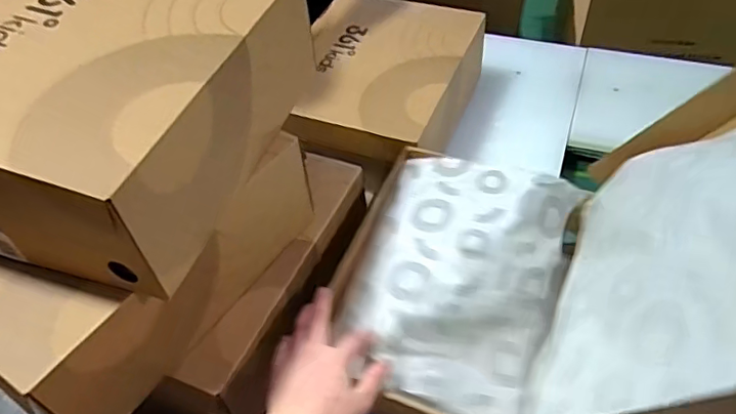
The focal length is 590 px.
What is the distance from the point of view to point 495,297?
615mm

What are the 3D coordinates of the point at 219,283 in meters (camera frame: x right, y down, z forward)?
(-0.143, 0.073, 0.568)

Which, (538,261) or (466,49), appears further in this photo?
(466,49)

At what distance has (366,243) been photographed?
0.670 m

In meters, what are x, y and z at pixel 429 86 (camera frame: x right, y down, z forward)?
(0.084, -0.165, 0.804)

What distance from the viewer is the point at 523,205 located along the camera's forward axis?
649 mm

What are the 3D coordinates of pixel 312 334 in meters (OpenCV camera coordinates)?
(-0.051, 0.117, 0.541)

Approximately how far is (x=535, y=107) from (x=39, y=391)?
780 millimetres

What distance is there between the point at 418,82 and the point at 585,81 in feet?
1.114

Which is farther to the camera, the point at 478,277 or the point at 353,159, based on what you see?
the point at 353,159

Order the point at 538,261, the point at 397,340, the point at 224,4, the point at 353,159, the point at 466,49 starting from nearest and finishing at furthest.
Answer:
the point at 224,4, the point at 397,340, the point at 538,261, the point at 353,159, the point at 466,49

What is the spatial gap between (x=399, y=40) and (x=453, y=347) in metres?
0.475

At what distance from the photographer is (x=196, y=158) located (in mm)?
454

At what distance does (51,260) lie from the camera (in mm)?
471

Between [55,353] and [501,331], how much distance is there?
0.431 m

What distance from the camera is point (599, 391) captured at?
0.442 m

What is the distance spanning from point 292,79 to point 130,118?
20.2 cm

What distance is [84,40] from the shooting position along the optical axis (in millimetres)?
485

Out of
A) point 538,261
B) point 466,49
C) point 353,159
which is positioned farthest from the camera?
point 466,49

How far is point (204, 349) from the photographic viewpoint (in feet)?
1.867

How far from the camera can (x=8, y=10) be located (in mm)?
495

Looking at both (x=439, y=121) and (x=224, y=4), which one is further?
(x=439, y=121)

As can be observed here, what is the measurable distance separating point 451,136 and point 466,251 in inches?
11.76
